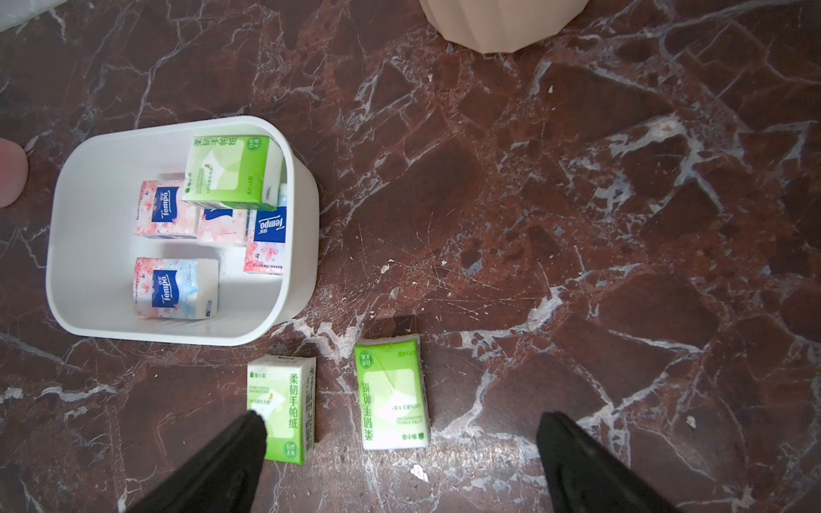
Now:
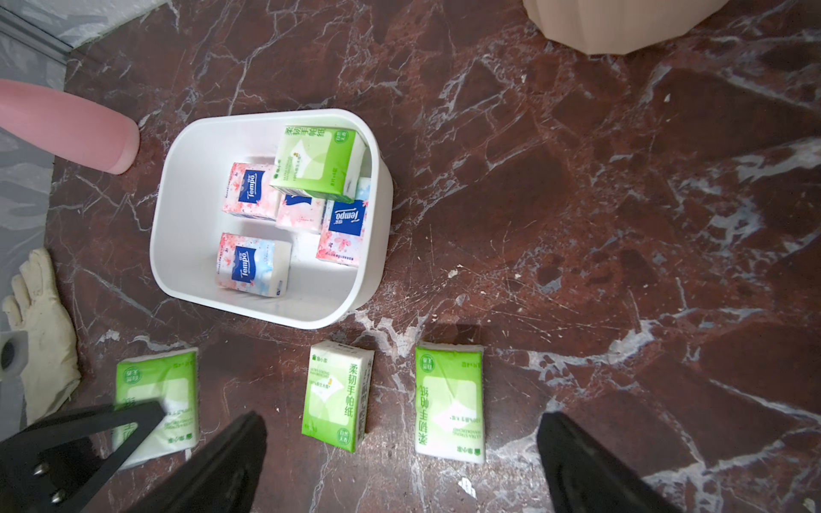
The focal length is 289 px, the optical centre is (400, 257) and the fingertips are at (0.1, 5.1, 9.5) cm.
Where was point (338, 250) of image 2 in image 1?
[266, 260]
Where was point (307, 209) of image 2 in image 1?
[229, 222]
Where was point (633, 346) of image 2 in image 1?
[546, 312]
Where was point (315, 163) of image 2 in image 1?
[229, 173]
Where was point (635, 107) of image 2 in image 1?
[526, 98]
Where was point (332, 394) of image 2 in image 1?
[274, 409]
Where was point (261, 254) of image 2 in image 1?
[183, 275]
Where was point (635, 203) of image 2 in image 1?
[535, 184]
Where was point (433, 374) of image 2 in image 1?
[372, 369]
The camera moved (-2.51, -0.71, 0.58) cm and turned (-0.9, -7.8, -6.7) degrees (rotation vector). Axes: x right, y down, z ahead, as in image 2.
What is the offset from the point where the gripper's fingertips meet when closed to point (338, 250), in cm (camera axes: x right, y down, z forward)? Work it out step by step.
Same point in image 1: (266, 260)
Lens distortion: small
With the camera's turn undone = (266, 260) rotated by (0.9, 7.8, 6.7) degrees = (312, 243)
Disparity in x = 312 - 338 = -26 px
Pixels from centre = 312 - 400 = -88 px
Depth = (focal length * move right - pixels from centre * move ahead) / disparity = (289 * (-2.51) - (-88) * 0.58) / (-26) = (-725.39 - (-51.04)) / (-26) = -674.35 / (-26) = 25.9 cm
Right of the camera = (x - centre x) * depth / focal length = (338 - 400) * 25.9 / 289 = -5.6 cm
Down from the camera = (y - centre y) * depth / focal length = (250 - 257) * 25.9 / 289 = -0.6 cm
Offset = (right, down, depth) - fingertips = (-5.6, -0.6, 25.9) - (0.1, 5.1, 9.5) = (-5.7, -5.7, 16.4) cm
Between the fingers? no
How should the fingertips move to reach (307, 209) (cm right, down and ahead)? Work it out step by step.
Same point in image 1: (229, 222)
Lens distortion: small
With the camera's turn undone = (229, 222) rotated by (0.9, 7.8, 6.7) degrees = (283, 204)
Disparity in x = 283 - 307 = -24 px
Pixels from centre = 283 - 400 = -117 px
Depth = (focal length * move right - pixels from centre * move ahead) / disparity = (289 * (-2.51) - (-117) * 0.58) / (-24) = (-725.39 - (-67.86)) / (-24) = -657.53 / (-24) = 27.4 cm
Right of the camera ≈ -8.8 cm
Down from the camera ≈ -4.3 cm
Offset = (right, down, depth) - fingertips = (-8.8, -4.3, 27.4) - (0.1, 5.1, 9.5) = (-8.9, -9.4, 17.9) cm
Between the fingers? no
